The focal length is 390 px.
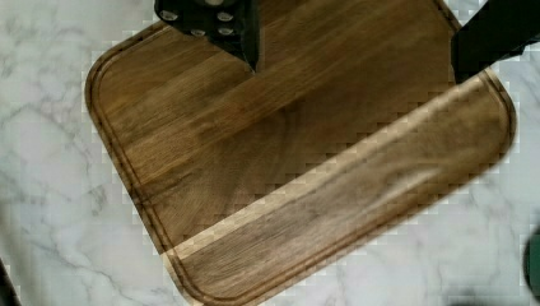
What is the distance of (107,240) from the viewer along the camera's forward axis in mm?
412

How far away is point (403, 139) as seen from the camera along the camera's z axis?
0.403 m

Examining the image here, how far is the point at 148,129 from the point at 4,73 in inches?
7.29

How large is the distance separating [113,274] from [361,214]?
0.855 ft

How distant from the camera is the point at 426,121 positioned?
40.5 centimetres

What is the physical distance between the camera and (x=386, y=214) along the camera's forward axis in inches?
15.57

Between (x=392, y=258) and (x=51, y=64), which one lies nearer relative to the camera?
(x=392, y=258)

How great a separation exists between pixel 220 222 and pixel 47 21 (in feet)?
1.000

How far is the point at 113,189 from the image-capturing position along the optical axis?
42.0 centimetres

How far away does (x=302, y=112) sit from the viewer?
0.410 meters

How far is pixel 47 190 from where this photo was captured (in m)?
0.422

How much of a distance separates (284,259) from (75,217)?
8.86 inches

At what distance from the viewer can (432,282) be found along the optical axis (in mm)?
394

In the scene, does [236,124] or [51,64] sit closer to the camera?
[236,124]

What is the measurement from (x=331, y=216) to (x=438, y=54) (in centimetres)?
20.4

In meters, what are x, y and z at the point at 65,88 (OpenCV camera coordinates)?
(-0.233, -0.067, 0.437)

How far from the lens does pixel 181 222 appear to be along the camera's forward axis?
0.398 m

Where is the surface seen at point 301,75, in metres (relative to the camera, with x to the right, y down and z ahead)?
(0.027, -0.077, 0.416)

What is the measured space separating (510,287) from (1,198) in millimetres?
536

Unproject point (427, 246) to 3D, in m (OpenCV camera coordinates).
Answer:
(0.153, 0.099, 0.398)
